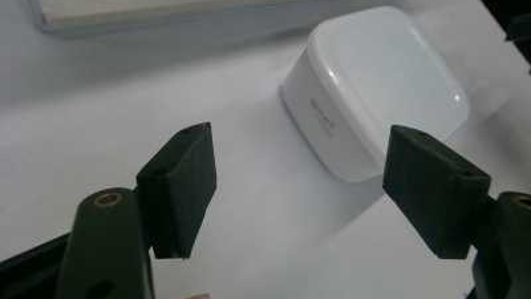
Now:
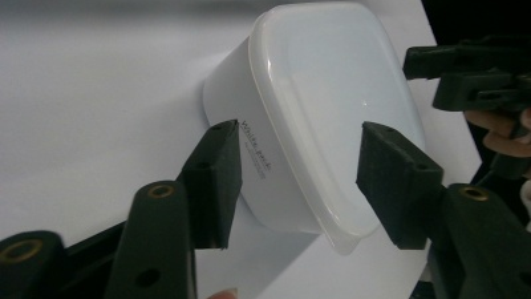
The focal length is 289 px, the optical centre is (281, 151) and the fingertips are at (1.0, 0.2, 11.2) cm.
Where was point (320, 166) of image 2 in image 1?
[368, 116]
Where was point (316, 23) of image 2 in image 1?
[353, 27]
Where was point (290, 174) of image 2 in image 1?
[348, 126]
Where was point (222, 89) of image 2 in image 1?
[295, 84]
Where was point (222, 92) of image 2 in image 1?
[295, 86]
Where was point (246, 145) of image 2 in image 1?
[315, 116]
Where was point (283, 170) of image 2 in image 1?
[344, 127]
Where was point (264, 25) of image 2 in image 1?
[316, 36]
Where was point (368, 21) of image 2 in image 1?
[398, 17]
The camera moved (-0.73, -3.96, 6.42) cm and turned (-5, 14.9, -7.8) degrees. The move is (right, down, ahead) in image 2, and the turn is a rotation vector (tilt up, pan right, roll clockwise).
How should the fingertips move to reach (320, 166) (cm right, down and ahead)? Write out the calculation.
In image 1: (368, 116)
Lens distortion: small
Corrected for the turn = (368, 116) rotated by (5, -14.9, 7.8) degrees = (297, 99)
Parallax in y = 99 - 166 = -67 px
Pixels from centre = 99 - 151 = -52 px
Depth = (focal length × move down - pixels from centre × move ahead) / parallax = (289 × (-3.96) - (-52) × 6.42) / (-67) = (-1144.44 - (-333.84)) / (-67) = -810.6 / (-67) = 12.1 cm
Right of the camera = (x - centre x) × depth / focal length = (320 - 281) × 12.1 / 289 = 1.6 cm
Down from the camera = (y - centre y) × depth / focal length = (166 - 151) × 12.1 / 289 = 0.6 cm
Offset = (right, down, depth) - fingertips = (1.6, 0.6, 12.1) - (1.0, 0.2, 11.2) = (0.6, 0.4, 0.9) cm
Would closing now pinch that exact spot? maybe
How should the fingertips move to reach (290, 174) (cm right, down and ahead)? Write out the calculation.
In image 1: (348, 126)
Lens distortion: small
Corrected for the turn = (348, 126) rotated by (5, -14.9, 7.8) degrees = (277, 105)
Parallax in y = 105 - 174 = -69 px
Pixels from centre = 105 - 151 = -46 px
Depth = (focal length × move down - pixels from centre × move ahead) / parallax = (289 × (-3.96) - (-46) × 6.42) / (-69) = (-1144.44 - (-295.32)) / (-69) = -849.12 / (-69) = 12.3 cm
Right of the camera = (x - centre x) × depth / focal length = (290 - 281) × 12.3 / 289 = 0.4 cm
Down from the camera = (y - centre y) × depth / focal length = (174 - 151) × 12.3 / 289 = 1.0 cm
Offset = (right, down, depth) - fingertips = (0.4, 1.0, 12.3) - (1.0, 0.2, 11.2) = (-0.6, 0.8, 1.1) cm
Would closing now pinch that exact spot? maybe
